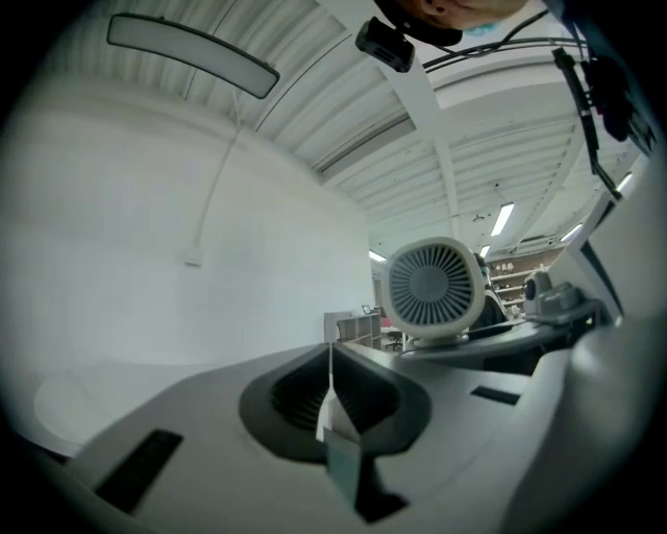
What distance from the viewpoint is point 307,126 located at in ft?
3.568

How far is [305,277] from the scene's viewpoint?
1226 millimetres

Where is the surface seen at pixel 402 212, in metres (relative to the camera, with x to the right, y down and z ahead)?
(1.154, -0.935, 2.430)

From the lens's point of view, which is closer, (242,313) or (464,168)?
(242,313)

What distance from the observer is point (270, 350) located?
34.98 inches

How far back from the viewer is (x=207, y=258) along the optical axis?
28.36 inches

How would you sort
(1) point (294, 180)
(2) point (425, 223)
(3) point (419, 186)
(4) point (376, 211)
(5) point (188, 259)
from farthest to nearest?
(2) point (425, 223) → (4) point (376, 211) → (3) point (419, 186) → (1) point (294, 180) → (5) point (188, 259)

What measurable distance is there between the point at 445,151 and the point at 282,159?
5.013ft

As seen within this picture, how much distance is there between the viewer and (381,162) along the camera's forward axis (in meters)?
1.491

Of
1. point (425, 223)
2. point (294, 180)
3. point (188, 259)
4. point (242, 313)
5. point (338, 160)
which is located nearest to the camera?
point (188, 259)

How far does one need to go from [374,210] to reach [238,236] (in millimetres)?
2096

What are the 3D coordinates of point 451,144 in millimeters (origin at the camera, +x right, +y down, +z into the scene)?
(1210, -1271, 1135)

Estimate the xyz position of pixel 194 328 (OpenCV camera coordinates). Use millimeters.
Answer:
(-700, 302, 607)

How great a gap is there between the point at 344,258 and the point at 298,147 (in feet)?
4.015

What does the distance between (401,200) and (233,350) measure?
257.4 cm

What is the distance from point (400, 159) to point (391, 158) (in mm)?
107

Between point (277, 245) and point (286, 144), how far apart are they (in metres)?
1.043

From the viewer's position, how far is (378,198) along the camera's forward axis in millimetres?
2117

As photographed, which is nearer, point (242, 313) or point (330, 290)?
point (242, 313)

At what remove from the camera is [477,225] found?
8.346ft

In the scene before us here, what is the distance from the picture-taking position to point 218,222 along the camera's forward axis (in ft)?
2.573

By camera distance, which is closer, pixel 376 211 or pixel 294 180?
pixel 294 180

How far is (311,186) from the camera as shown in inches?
57.93
